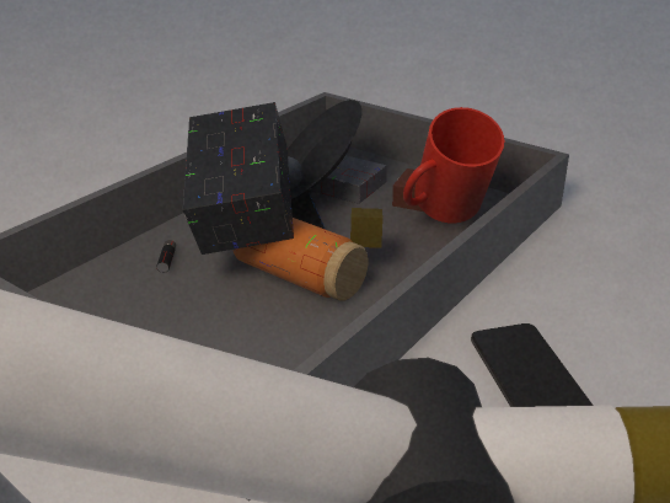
Please tell me the depth of the phone at column 526, row 368 as seen from the camera.
1) 14.3 centimetres 2) 68.3 centimetres 3) 6.6 centimetres 4) 31.3 centimetres
Answer:
2
the depth at the mug at column 449, row 178?
1) 20.9 centimetres 2) 84.4 centimetres 3) 169.5 centimetres 4) 42.0 centimetres
Answer:
2
If I drew a straight line from the phone at column 526, row 368 to the mug at column 449, row 178, how long would it be?
1) 13.5 centimetres 2) 25.6 centimetres 3) 48.3 centimetres
Answer:
2
Distance of the spot at pixel column 363, row 256 relative to the box at column 353, row 180?
1) 22.3 centimetres 2) 13.4 centimetres
Answer:
1
